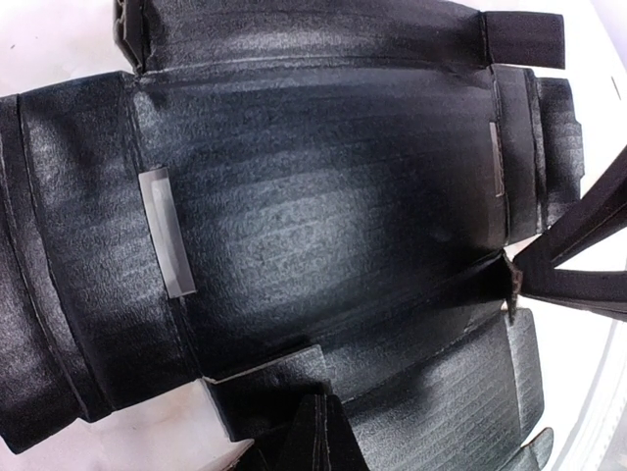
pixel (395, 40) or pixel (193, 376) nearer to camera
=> Pixel (193, 376)
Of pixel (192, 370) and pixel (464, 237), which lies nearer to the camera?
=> Pixel (192, 370)
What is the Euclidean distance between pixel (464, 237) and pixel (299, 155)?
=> 7.2 cm
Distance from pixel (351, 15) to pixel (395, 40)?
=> 1.9 cm
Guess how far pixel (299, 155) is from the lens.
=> 9.6 cm
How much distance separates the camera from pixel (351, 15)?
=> 10.2 cm
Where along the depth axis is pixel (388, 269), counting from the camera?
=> 11.0 cm
